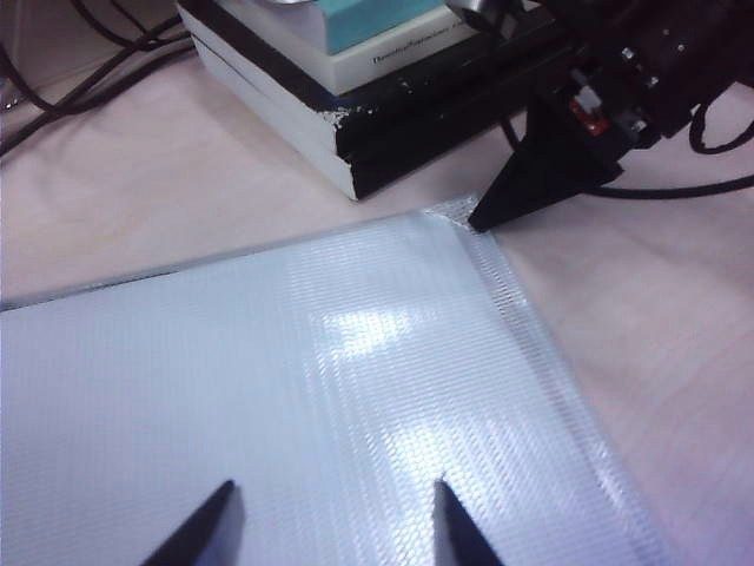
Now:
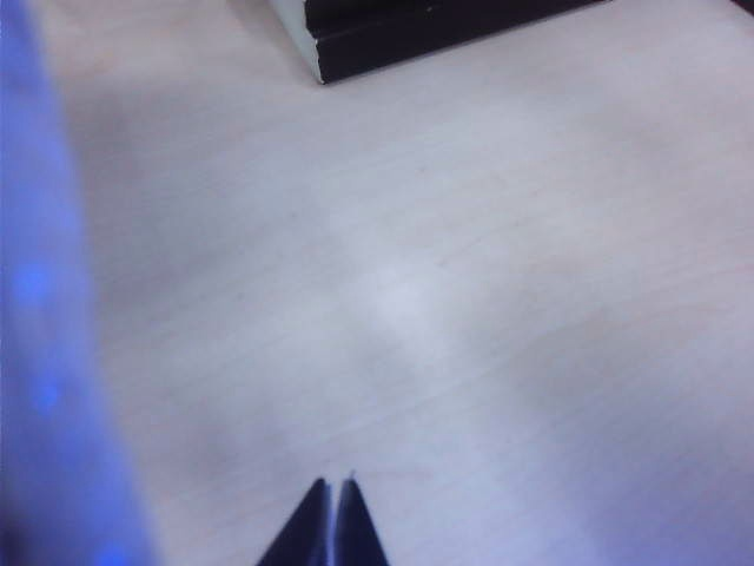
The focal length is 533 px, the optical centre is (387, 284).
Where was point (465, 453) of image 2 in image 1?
[636, 541]
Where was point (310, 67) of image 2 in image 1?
[340, 189]
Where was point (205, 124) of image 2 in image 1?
[258, 261]
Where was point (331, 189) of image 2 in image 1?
[403, 301]
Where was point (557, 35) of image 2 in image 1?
hidden
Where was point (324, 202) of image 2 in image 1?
[401, 315]
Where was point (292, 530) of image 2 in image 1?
on the gripper
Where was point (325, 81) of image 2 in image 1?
[359, 198]
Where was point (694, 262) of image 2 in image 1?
out of view
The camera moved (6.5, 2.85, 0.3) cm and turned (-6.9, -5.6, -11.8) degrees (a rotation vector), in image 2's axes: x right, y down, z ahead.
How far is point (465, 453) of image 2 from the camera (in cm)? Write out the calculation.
In image 1: (636, 541)
Lens distortion: small
Without the rotation = (636, 541) rotated by (6.9, 5.6, 11.8) degrees = (634, 525)
Shift in x = 634 - 465 = 169 px
Pixels from centre = 634 - 387 = 247 px
Depth = (focal length * move right - pixels from centre * move ahead) / shift = (533 * 6.5 - 247 * 0.3) / 169 = (3464.5 - 74.1) / 169 = 3390.4 / 169 = 20.1 cm
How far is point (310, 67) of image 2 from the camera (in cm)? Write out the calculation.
In image 1: (340, 189)
Lens distortion: small
Without the rotation = (340, 189) rotated by (6.9, 5.6, 11.8) degrees = (419, 119)
Shift in x = 419 - 310 = 109 px
Pixels from centre = 419 - 387 = 32 px
Depth = (focal length * move right - pixels from centre * move ahead) / shift = (533 * 6.5 - 32 * 0.3) / 109 = (3464.5 - 9.6) / 109 = 3454.9 / 109 = 31.7 cm
